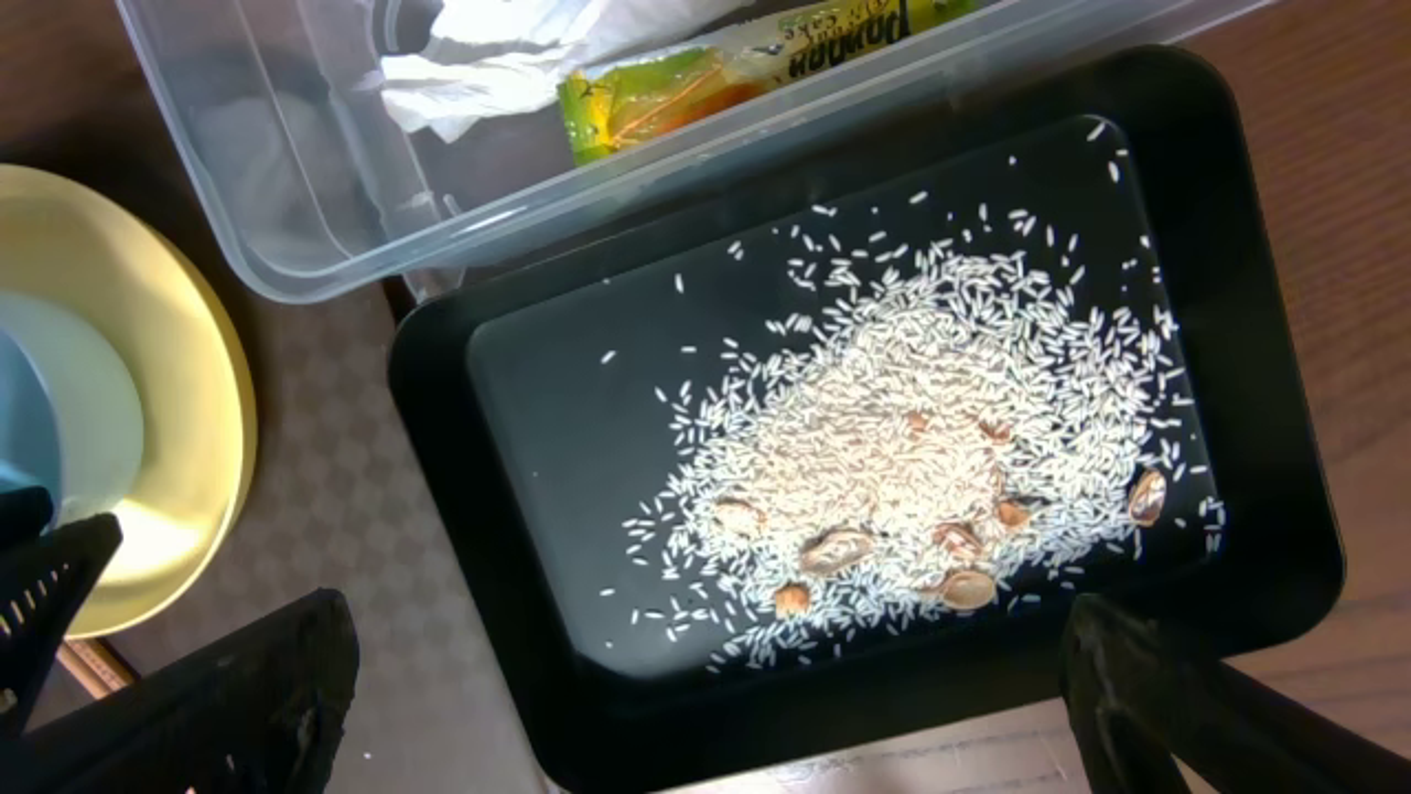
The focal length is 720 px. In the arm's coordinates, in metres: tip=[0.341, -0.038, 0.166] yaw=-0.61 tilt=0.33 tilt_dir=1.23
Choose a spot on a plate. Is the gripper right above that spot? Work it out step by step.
Plate: at (91, 261)
Spot straight below the gripper: (743, 435)
Offset right in the image ≈ -0.257 m
Offset up in the image ≈ 0.064 m
Image right, in the arm's axes = (cos(yaw), sin(yaw)) = (cos(-0.61), sin(-0.61)) = (0.820, -0.573)
Image up, in the arm's axes = (-sin(yaw), cos(yaw)) = (0.573, 0.820)
Move = offset right * image right + offset up * image up = -0.257 * (0.820, -0.573) + 0.064 * (0.573, 0.820) = (-0.174, 0.200) m
Goal = tip + move = (0.341, -0.038) + (-0.174, 0.200) = (0.167, 0.162) m
Length of the move = sqrt((-0.174)^2 + 0.200^2) = 0.265 m
Lined up (within 0.02 m)? 0.265 >= 0.02, so no
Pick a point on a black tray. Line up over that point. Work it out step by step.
Black tray: at (640, 724)
Spot straight below the gripper: (743, 435)
Offset right in the image ≈ -0.040 m
Offset up in the image ≈ -0.119 m
Image right, in the arm's axes = (cos(yaw), sin(yaw)) = (cos(-0.61), sin(-0.61)) = (0.820, -0.573)
Image up, in the arm's axes = (-sin(yaw), cos(yaw)) = (0.573, 0.820)
Move = offset right * image right + offset up * image up = -0.040 * (0.820, -0.573) + (-0.119) * (0.573, 0.820) = (-0.101, -0.075) m
Goal = tip + move = (0.341, -0.038) + (-0.101, -0.075) = (0.240, -0.113) m
Length of the move = sqrt((-0.101)^2 + (-0.075)^2) = 0.126 m
Lined up before the move (within 0.02 m)? 0.126 >= 0.02, so no
